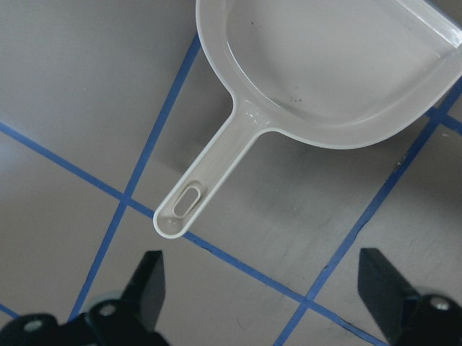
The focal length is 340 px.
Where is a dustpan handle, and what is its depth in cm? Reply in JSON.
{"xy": [180, 208], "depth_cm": 29.3}
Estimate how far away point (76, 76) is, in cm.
35.8
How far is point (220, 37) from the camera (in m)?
0.323
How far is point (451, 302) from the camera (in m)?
0.098
